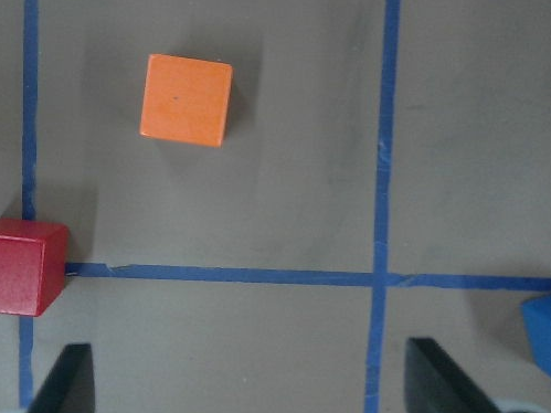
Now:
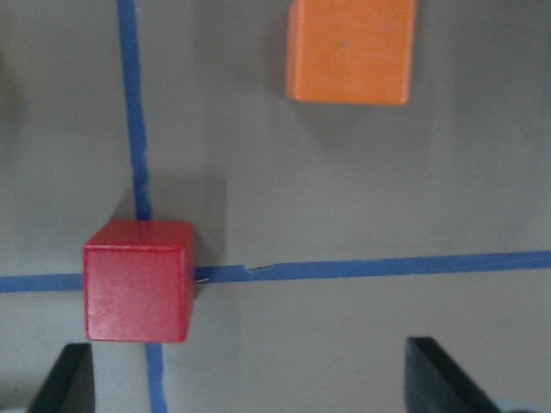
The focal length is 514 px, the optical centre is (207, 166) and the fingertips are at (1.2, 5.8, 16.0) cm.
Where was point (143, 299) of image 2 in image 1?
[10, 279]
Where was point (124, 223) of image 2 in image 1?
[10, 220]
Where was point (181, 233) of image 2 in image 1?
[51, 231]
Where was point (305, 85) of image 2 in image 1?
[147, 125]
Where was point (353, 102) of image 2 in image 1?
[183, 141]
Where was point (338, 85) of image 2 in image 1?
[171, 127]
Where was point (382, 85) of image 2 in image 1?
[204, 131]
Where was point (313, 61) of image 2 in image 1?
[154, 108]
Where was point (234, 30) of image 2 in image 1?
[113, 77]
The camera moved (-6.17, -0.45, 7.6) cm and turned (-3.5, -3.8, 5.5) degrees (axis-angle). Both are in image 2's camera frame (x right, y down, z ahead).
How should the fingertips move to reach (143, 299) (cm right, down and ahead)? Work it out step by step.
In image 1: (10, 279)
Lens distortion: small
With the camera's turn undone = (10, 279) rotated by (3.5, 3.8, -5.5) degrees = (60, 260)
Shift in x = 60 - 143 = -83 px
Pixels from centre = 60 - 207 = -147 px
Depth = (focal length * move right - pixels from centre * move ahead) / shift = (514 * (-6.17) - (-147) * 7.6) / (-83) = (-3171.38 - (-1117.2)) / (-83) = -2054.18 / (-83) = 24.7 cm
Right of the camera = (x - centre x) * depth / focal length = (143 - 207) * 24.7 / 514 = -3.1 cm
Down from the camera = (y - centre y) * depth / focal length = (299 - 166) * 24.7 / 514 = 6.4 cm
Offset = (right, down, depth) - fingertips = (-3.1, 6.4, 24.7) - (1.2, 5.8, 16.0) = (-4.3, 0.6, 8.7) cm
Between the fingers? no
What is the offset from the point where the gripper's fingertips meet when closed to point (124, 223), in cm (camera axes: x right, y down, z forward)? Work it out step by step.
In image 1: (10, 220)
Lens distortion: small
With the camera's turn undone = (10, 220) rotated by (3.5, 3.8, -5.5) degrees = (53, 204)
Shift in x = 53 - 124 = -71 px
Pixels from centre = 53 - 207 = -154 px
Depth = (focal length * move right - pixels from centre * move ahead) / shift = (514 * (-6.17) - (-154) * 7.6) / (-71) = (-3171.38 - (-1170.4)) / (-71) = -2000.98 / (-71) = 28.2 cm
Right of the camera = (x - centre x) * depth / focal length = (124 - 207) * 28.2 / 514 = -4.6 cm
Down from the camera = (y - centre y) * depth / focal length = (223 - 166) * 28.2 / 514 = 3.1 cm
Offset = (right, down, depth) - fingertips = (-4.6, 3.1, 28.2) - (1.2, 5.8, 16.0) = (-5.8, -2.7, 12.2) cm
Between the fingers? no
